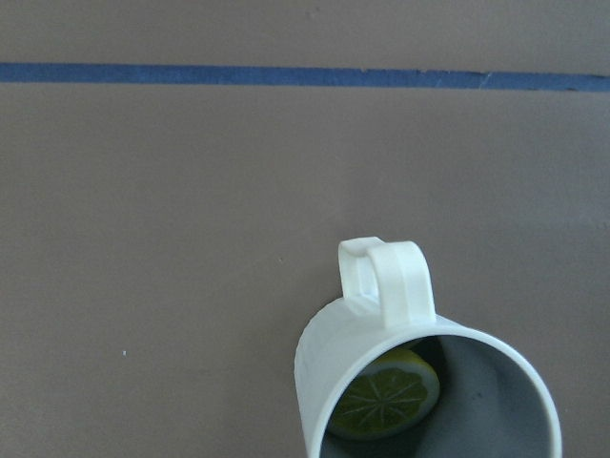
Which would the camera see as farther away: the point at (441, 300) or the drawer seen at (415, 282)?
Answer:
Drawer not visible
